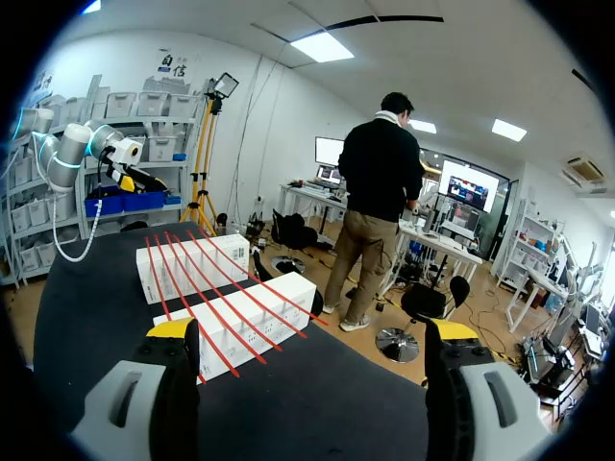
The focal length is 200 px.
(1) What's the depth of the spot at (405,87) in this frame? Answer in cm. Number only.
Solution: 221.7
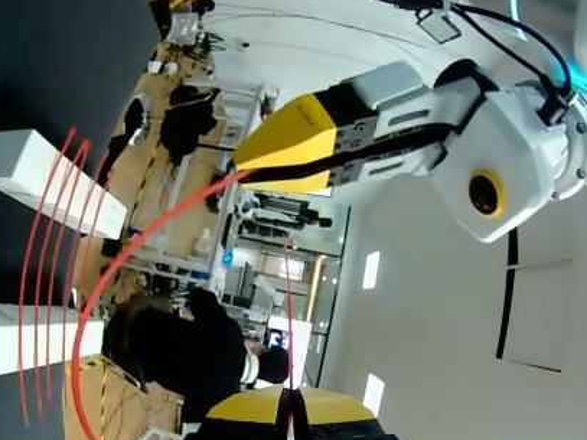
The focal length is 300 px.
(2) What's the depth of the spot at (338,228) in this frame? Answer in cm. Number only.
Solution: 512.0
